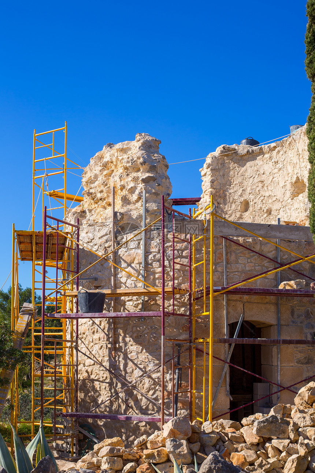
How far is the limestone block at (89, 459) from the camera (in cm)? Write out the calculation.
Edge pixels: (96, 454), (89, 466)
Physical size ≈ 17.1 cm
Apparent size = √((96 − 89)² + (466 − 454)²) = 14 px
Focal length ≈ 490 px
Distance from the camera = focal length × physical size / apparent size = 490 × 17.1 / 14 = 598.5 cm
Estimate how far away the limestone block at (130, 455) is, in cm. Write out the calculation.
Edge pixels: (122, 455), (139, 455)
Physical size ≈ 19.6 cm
Apparent size = 139 − 122 = 17 px
Distance from the camera = focal length × physical size / apparent size = 490 × 19.6 / 17 = 564.9 cm
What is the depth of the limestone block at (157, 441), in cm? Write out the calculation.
Edge pixels: (147, 441), (165, 441)
Physical size ≈ 22.1 cm
Apparent size = 165 − 147 = 18 px
Distance from the camera = focal length × physical size / apparent size = 490 × 22.1 / 18 = 601.6 cm
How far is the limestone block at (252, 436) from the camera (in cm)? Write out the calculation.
Edge pixels: (241, 428), (257, 443)
Physical size ≈ 27.1 cm
Apparent size = √((257 − 241)² + (443 − 428)²) = 22 px
Distance from the camera = focal length × physical size / apparent size = 490 × 27.1 / 22 = 603.6 cm
